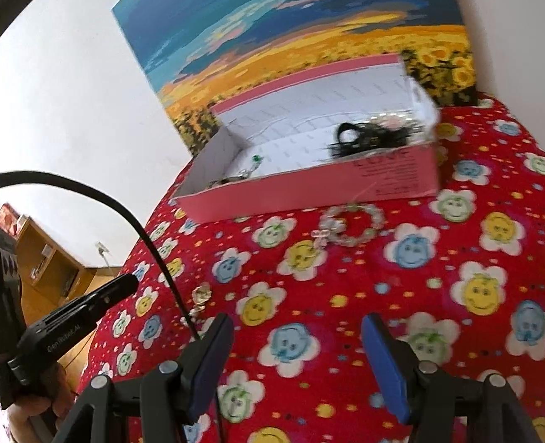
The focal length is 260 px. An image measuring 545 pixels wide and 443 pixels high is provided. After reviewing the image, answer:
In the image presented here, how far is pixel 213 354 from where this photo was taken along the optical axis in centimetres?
8.4

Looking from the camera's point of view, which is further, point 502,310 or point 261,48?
point 261,48

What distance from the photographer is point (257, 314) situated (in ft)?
0.616

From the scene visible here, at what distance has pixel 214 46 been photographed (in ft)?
1.052

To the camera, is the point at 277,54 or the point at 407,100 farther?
the point at 277,54

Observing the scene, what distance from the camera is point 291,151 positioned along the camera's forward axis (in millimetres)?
332

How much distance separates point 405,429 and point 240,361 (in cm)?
12.2

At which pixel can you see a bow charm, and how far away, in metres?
(350, 222), 0.207 metres

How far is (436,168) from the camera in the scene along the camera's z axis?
0.550 feet

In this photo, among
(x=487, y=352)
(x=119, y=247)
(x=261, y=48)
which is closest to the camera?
(x=487, y=352)

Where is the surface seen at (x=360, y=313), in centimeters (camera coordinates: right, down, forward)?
(5.7, 5.9, 15.2)

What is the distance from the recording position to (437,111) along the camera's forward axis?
18.0 centimetres

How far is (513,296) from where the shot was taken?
0.102m

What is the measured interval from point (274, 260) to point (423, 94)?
231 mm

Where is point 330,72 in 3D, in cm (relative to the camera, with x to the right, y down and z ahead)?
(6.7, -19.0, 27.7)

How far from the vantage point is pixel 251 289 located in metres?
0.208

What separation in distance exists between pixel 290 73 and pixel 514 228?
1.090ft

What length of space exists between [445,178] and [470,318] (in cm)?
13.0
